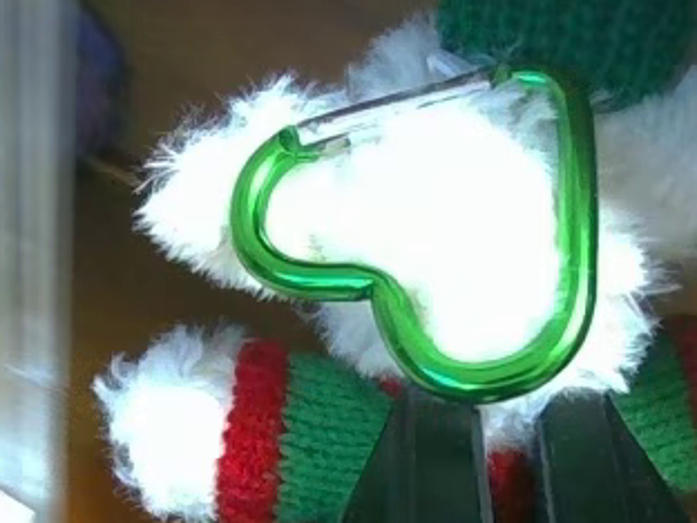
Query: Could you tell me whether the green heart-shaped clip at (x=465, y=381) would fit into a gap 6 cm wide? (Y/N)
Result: Y
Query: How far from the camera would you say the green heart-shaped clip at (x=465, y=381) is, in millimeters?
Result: 93 mm
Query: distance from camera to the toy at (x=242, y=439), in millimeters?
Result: 100 mm
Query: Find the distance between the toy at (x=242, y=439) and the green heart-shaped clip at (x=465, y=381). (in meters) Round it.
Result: 0.03 m
